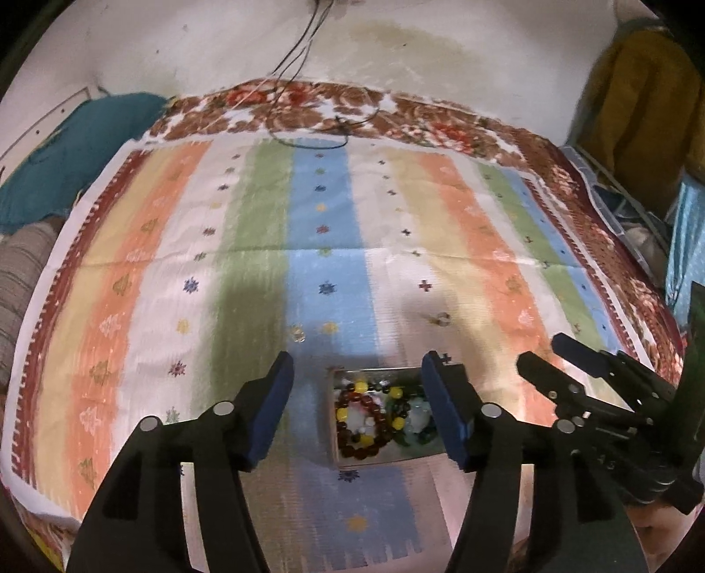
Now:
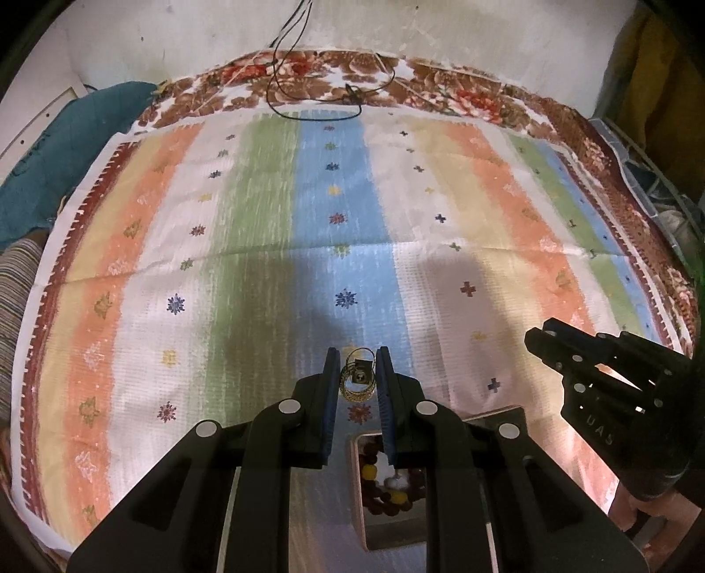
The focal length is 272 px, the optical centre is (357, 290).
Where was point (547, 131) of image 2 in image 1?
[516, 159]
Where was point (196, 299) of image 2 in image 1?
[208, 283]
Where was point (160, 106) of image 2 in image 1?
[170, 120]
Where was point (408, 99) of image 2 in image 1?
[389, 131]
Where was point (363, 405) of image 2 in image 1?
[336, 365]
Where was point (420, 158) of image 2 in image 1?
[394, 183]
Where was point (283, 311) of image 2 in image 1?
[278, 294]
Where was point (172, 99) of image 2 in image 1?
[181, 115]
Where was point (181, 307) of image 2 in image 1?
[195, 288]
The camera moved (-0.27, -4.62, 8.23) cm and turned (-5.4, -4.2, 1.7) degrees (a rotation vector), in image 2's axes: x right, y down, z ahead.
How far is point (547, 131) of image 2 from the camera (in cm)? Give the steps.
Match in image 1: (516, 159)
Lens distortion: too large to triangulate
Depth by eye ≈ 61.1 cm
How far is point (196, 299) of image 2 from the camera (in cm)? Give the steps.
Match in image 1: (208, 283)
Lens distortion: too large to triangulate
Depth by eye ≈ 26.1 cm
